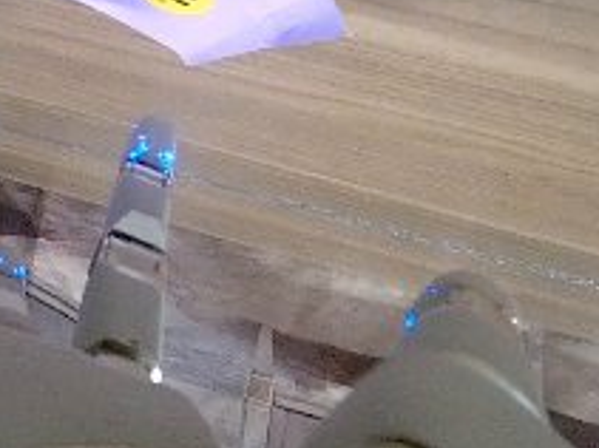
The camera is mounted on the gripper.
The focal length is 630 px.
Q: Figure out whether point column 572, row 276 or point column 268, row 384 is nearer the camera.
A: Point column 572, row 276
